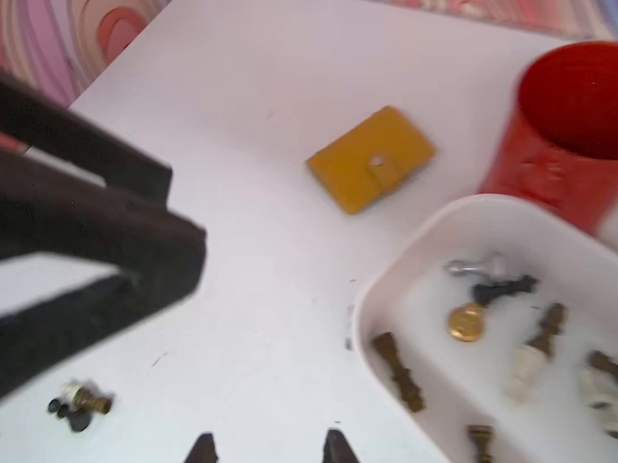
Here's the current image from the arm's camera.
Numbering them 1 and 2 from the right in this photo, which gets number 1, the yellow wallet or the red cup?
(1) the red cup
(2) the yellow wallet
(1) the red cup
Which side edge, left or right, could the red cup reach with the shorter sideways trip?
(1) left
(2) right
(2) right
